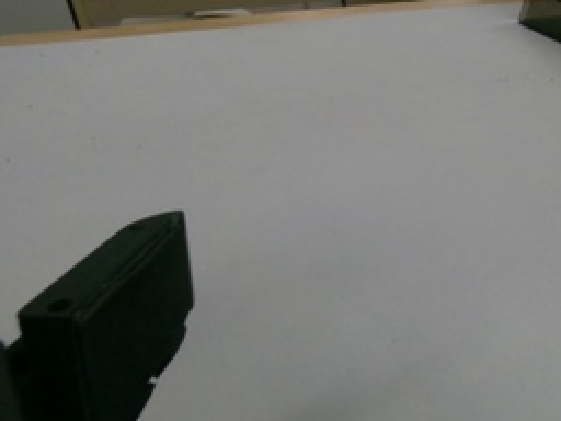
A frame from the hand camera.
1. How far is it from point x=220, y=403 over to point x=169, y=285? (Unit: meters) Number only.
0.072
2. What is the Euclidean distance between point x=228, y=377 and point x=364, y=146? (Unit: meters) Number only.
0.152
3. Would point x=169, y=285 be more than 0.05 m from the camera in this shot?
Yes.
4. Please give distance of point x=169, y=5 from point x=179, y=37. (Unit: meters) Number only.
1.054
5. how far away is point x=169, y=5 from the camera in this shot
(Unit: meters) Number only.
1.304
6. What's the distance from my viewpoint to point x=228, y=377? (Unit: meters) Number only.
0.146
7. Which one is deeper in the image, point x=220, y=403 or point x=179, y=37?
point x=179, y=37
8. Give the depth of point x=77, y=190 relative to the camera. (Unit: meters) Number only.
0.224
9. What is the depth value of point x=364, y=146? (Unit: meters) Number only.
0.248
